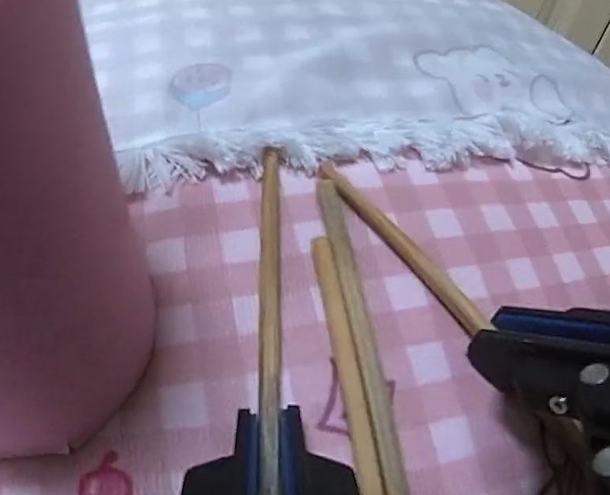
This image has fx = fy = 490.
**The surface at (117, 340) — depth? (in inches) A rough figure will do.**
4 in

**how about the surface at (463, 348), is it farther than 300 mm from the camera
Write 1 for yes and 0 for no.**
0

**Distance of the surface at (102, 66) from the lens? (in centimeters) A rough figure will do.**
20 cm

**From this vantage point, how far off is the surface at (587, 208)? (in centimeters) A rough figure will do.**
19 cm

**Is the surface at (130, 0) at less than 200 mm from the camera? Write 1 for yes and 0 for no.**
0

